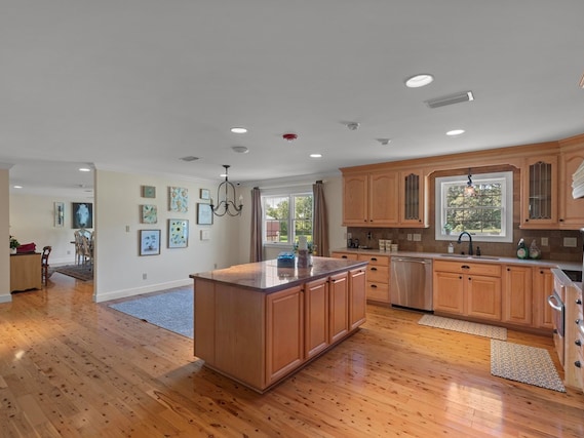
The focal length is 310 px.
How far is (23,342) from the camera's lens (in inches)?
138

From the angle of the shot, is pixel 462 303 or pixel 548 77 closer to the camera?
pixel 548 77

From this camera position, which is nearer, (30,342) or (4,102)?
(4,102)

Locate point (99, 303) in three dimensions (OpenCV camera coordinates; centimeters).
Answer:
(-324, 141, 520)

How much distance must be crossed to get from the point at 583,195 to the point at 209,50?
244 centimetres

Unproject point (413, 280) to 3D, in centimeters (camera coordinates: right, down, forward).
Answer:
(180, 92, 468)

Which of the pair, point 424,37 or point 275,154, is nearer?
point 424,37

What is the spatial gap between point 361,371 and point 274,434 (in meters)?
1.16

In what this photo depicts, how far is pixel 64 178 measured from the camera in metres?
6.94

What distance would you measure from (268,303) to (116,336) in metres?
2.37

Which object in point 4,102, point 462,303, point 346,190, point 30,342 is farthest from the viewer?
point 346,190

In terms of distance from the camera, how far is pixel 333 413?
227 cm

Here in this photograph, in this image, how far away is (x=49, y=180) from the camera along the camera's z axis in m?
7.11

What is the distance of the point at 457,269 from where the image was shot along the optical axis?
4344 millimetres

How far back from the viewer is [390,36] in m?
1.61

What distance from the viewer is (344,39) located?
1.64m

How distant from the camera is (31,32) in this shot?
1540 millimetres

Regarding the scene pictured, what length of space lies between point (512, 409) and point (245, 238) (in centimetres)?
619

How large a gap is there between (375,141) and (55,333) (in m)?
4.51

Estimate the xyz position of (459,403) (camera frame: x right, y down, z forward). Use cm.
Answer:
(128, 141, 241)

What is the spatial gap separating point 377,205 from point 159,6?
447cm

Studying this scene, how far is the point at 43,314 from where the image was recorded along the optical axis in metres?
4.55

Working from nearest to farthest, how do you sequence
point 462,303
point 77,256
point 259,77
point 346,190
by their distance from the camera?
point 259,77 < point 462,303 < point 346,190 < point 77,256
